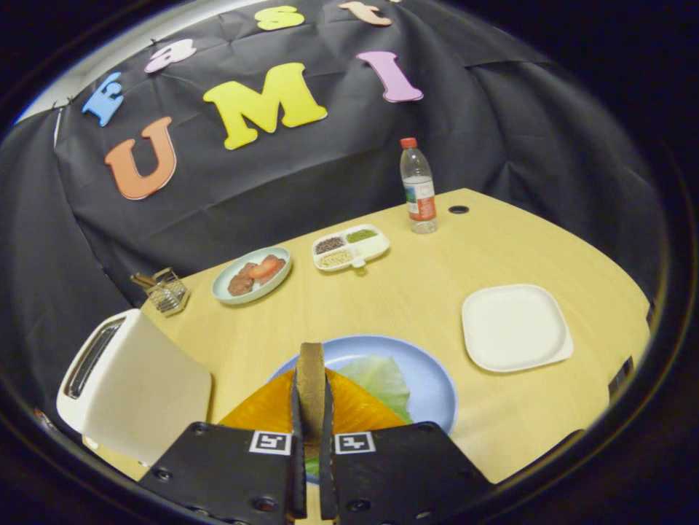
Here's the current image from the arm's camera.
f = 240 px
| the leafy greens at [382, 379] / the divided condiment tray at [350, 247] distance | 0.342 m. |
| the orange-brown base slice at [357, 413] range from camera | 0.086 m. |
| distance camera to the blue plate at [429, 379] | 0.189 m. |
